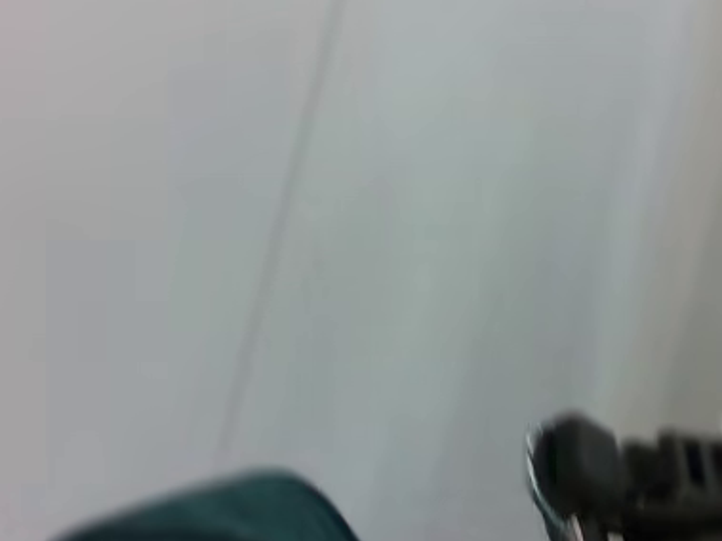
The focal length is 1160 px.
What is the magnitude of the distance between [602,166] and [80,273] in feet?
2.169

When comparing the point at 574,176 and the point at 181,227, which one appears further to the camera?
the point at 574,176

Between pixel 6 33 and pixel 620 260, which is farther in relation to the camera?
pixel 620 260

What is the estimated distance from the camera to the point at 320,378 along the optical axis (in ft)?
2.425

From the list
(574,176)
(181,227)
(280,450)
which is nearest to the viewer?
(181,227)

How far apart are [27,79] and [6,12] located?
0.093 feet

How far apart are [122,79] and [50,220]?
7.4 centimetres

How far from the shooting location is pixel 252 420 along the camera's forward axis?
0.683 metres

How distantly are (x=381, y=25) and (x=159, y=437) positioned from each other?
0.937 ft

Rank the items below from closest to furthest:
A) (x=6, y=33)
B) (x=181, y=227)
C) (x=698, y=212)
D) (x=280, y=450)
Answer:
(x=6, y=33) → (x=181, y=227) → (x=280, y=450) → (x=698, y=212)

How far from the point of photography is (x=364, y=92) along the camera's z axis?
71.5cm

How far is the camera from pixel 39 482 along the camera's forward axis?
0.543 meters

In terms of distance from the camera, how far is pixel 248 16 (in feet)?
1.992

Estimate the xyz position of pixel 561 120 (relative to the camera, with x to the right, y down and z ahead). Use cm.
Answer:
(16.9, -12.6, 98.3)

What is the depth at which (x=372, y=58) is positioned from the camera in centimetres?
71.4

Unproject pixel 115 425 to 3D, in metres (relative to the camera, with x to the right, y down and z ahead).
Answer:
(-0.122, 0.078, 0.580)

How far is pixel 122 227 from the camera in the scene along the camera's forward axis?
55.8 centimetres

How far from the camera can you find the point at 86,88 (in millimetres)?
523

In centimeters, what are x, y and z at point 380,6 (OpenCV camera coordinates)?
(1.2, -15.9, 71.1)

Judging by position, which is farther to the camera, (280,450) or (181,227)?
(280,450)

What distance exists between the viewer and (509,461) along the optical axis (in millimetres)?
1042

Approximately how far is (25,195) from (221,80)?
136 mm

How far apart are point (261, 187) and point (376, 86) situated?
122mm
